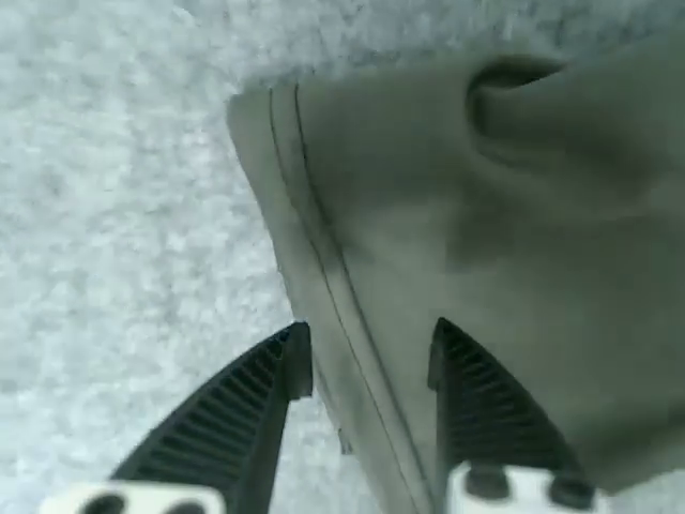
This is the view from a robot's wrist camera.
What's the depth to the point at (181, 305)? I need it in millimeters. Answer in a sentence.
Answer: The point at (181, 305) lies at roughly 160 millimeters from the camera.
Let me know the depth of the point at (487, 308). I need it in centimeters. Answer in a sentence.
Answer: Measured from the camera, the point at (487, 308) is 15.7 centimeters away.
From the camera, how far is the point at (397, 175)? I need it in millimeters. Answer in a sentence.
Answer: In this image, the depth of the point at (397, 175) is roughly 138 millimeters.
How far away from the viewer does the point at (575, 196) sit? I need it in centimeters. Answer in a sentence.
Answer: Seen from the camera, the point at (575, 196) lies at a depth of 14.5 centimeters.
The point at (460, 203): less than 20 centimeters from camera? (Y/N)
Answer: Y
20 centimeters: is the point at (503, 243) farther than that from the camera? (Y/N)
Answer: N
